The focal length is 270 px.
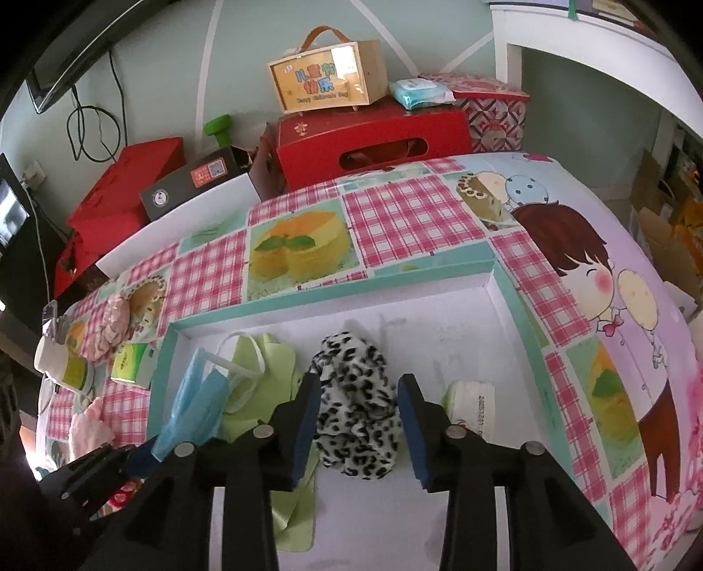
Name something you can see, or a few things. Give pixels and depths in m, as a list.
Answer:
- spotted scrunchie (356, 395): 0.140 m
- tablecloth (395, 211): 0.273 m

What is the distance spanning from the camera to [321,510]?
0.136 meters

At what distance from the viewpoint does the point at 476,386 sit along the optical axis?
0.415ft

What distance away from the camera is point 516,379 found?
15.9 cm

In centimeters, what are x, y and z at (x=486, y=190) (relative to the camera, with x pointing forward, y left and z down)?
(26.9, -15.2, -14.0)

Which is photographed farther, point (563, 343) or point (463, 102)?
point (463, 102)

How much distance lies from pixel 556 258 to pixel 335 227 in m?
0.229

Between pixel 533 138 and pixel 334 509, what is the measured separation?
0.986 meters

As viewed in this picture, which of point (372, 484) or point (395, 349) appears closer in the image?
point (372, 484)

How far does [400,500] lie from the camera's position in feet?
0.436

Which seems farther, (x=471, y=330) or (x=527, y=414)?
(x=471, y=330)

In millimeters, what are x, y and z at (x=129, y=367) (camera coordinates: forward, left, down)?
(205, 239, 60)

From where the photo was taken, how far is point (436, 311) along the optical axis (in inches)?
7.84

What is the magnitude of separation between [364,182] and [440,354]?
0.779 feet

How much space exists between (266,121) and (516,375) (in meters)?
0.689

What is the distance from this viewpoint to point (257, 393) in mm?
186

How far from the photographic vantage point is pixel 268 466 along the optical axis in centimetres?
6.6

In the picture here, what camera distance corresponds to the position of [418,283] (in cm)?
19.8
